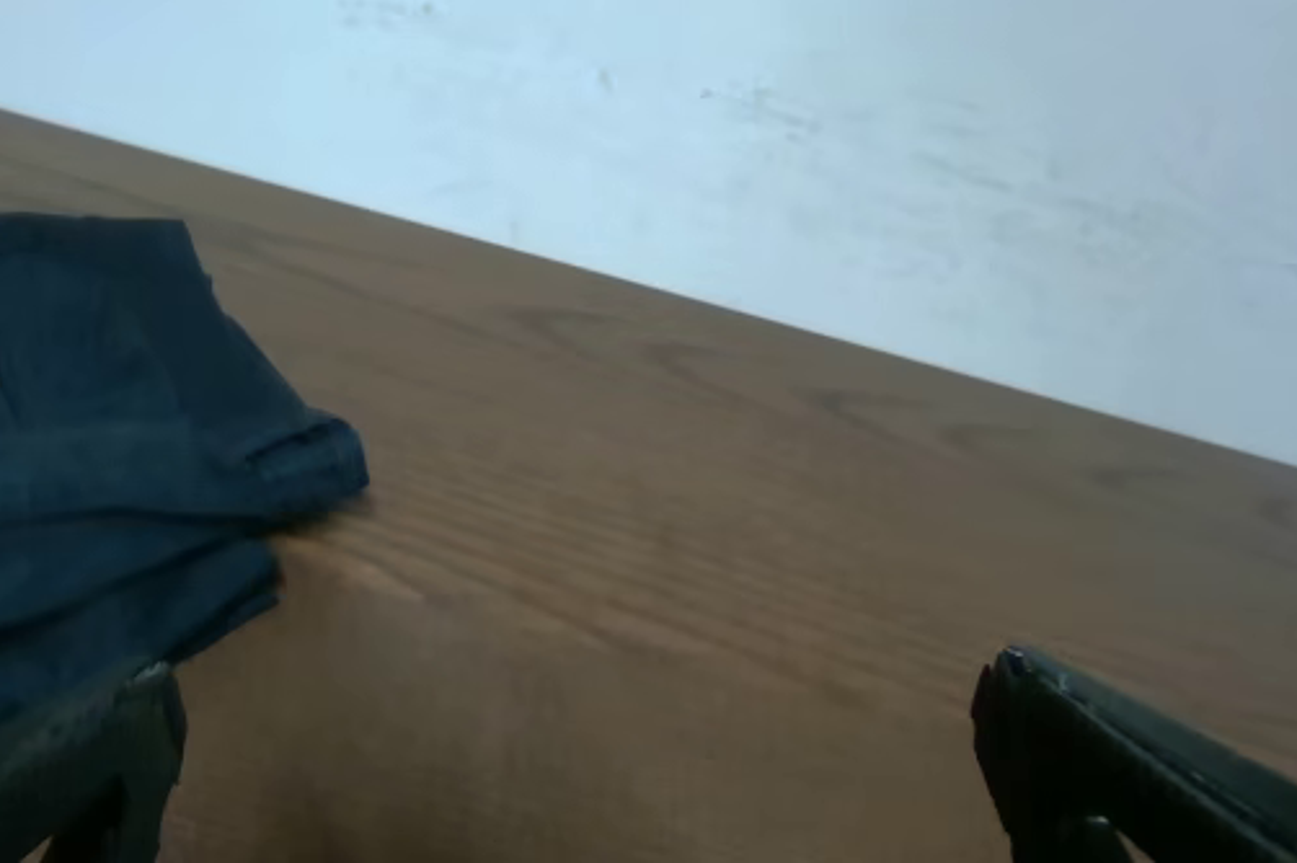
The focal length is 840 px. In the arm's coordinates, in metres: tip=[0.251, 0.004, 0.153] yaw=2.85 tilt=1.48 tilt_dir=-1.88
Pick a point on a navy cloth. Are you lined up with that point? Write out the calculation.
Navy cloth: pixel (40, 445)
Spot straight below the gripper: below the image
Offset right in the image ≈ -0.151 m
Offset up in the image ≈ 0.162 m
Image right, in the arm's axes = (cos(yaw), sin(yaw)) = (cos(2.85), sin(2.85)) = (-0.958, 0.287)
Image up, in the arm's axes = (-sin(yaw), cos(yaw)) = (-0.287, -0.958)
Move = offset right × image right + offset up × image up = -0.151 × (-0.958, 0.287) + 0.162 × (-0.287, -0.958) = (0.098, -0.199) m
Goal = tip + move = (0.251, 0.004) + (0.098, -0.199) = (0.349, -0.195) m
Length of the move = √(0.098² + (-0.199)²) = 0.222 m
Lined up (within 0.02 m)? 0.222 ≥ 0.02, so no
